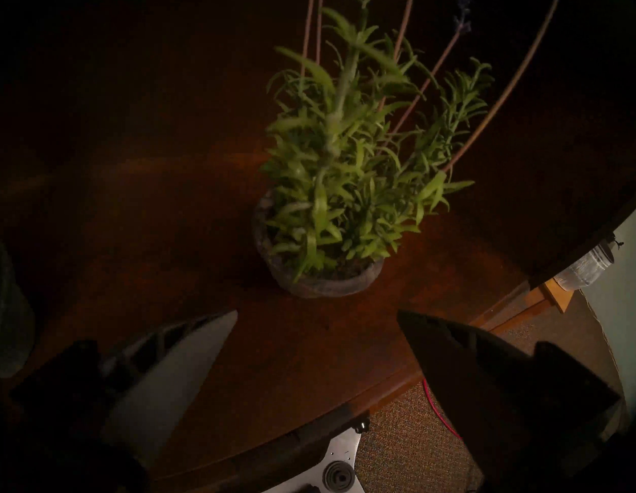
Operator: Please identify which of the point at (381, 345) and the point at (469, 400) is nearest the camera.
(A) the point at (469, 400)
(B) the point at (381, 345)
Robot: A
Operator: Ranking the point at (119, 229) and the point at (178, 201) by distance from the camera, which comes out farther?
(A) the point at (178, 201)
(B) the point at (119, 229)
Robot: A
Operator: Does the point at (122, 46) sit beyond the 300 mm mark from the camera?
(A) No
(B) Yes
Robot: A
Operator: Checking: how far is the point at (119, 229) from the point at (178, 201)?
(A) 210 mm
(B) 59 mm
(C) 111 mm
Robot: B
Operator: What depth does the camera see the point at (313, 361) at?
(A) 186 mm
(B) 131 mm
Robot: A
